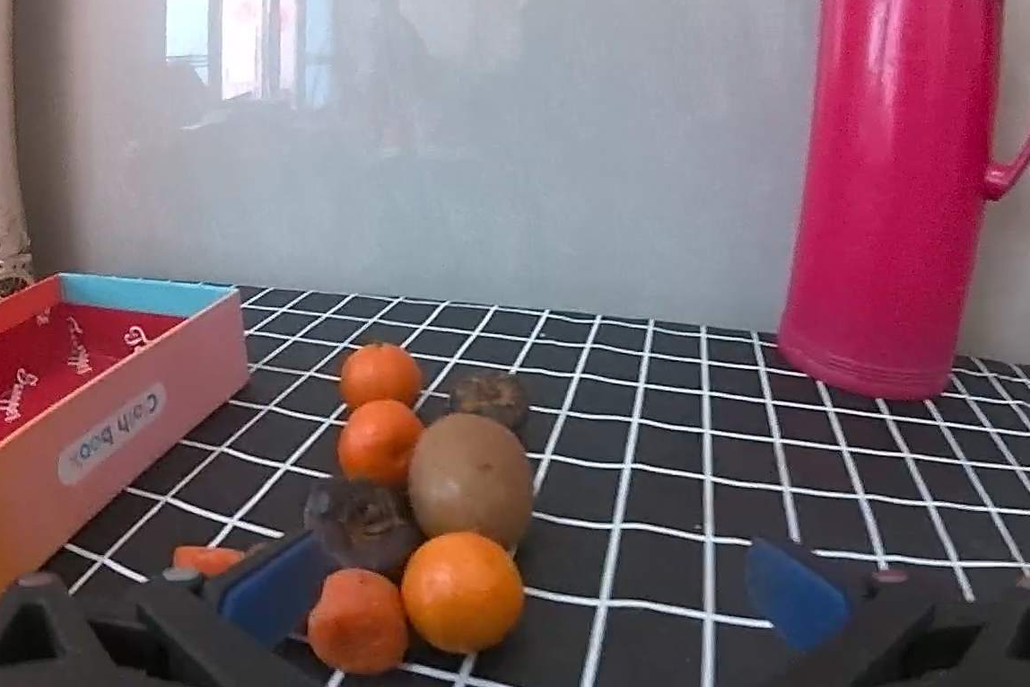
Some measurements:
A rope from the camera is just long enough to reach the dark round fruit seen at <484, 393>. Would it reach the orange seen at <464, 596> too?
Yes
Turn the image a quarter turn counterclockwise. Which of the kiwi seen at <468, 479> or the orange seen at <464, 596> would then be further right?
The orange
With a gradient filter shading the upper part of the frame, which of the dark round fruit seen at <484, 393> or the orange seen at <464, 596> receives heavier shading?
The dark round fruit
